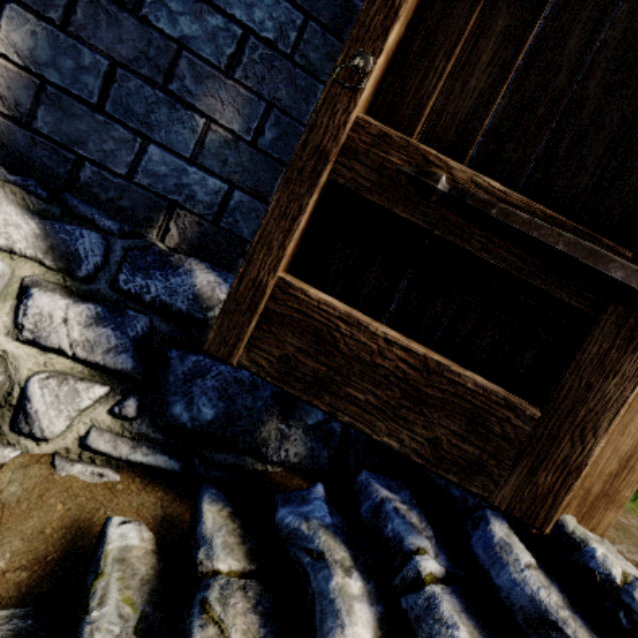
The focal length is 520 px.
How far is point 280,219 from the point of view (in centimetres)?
178

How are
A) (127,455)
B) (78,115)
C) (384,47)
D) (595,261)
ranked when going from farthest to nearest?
(78,115) → (127,455) → (384,47) → (595,261)

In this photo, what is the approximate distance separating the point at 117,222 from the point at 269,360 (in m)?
0.97

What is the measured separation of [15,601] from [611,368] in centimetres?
197

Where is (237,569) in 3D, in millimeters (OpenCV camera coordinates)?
(-270, 849, 1685)

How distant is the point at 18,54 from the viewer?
2120mm

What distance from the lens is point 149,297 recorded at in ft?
6.98

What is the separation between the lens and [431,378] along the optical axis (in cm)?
168

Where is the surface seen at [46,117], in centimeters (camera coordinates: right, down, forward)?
(-102, -74, 218)

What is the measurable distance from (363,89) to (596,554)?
5.85 feet

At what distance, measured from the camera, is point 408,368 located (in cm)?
170

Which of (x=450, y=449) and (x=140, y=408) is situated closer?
(x=450, y=449)

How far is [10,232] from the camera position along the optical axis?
1.97 m

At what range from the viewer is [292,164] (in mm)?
1774

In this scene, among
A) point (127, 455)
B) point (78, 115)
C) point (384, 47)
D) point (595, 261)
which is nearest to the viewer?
point (595, 261)

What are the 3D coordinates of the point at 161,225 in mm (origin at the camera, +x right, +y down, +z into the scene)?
(-662, -379, 2364)

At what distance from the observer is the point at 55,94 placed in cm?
217

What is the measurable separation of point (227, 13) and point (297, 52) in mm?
297

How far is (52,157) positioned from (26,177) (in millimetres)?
124

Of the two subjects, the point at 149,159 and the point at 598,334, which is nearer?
the point at 598,334

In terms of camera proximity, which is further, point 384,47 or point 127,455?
point 127,455

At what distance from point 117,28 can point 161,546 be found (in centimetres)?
193

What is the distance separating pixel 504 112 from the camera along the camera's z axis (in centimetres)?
171
